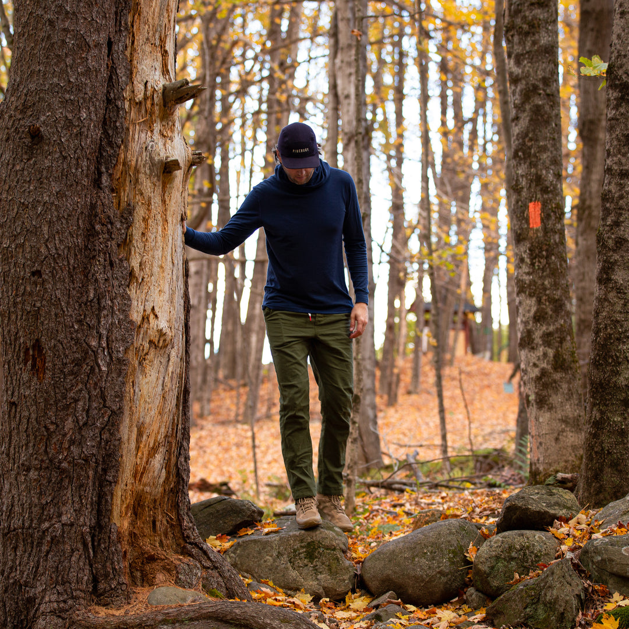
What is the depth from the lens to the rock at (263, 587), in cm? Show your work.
Opposite edges: (246, 586), (276, 589)
Actual size parallel to the image plane ≈ 17.6 cm
Size in pixels = √((276 - 246)² + (589 - 586)²) = 30 px
Focal length ≈ 570 px
Distance = focal length × actual size / size in pixels = 570 × 17.6 / 30 = 334.4 cm
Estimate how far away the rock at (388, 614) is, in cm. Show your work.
Opposite edges: (361, 620), (403, 608)
Actual size parallel to the image plane ≈ 24.3 cm
Size in pixels = √((403 - 361)² + (620 - 608)²) = 44 px
Distance = focal length × actual size / size in pixels = 570 × 24.3 / 44 = 314.8 cm
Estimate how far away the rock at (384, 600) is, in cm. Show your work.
Opposite edges: (369, 607), (396, 594)
Actual size parallel to the image plane ≈ 18.1 cm
Size in pixels = √((396 - 369)² + (607 - 594)²) = 30 px
Distance = focal length × actual size / size in pixels = 570 × 18.1 / 30 = 343.9 cm
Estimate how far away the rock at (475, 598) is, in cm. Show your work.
Opposite edges: (465, 592), (486, 605)
Actual size parallel to the image plane ≈ 13.8 cm
Size in pixels = √((486 - 465)² + (605 - 592)²) = 25 px
Distance = focal length × actual size / size in pixels = 570 × 13.8 / 25 = 314.6 cm
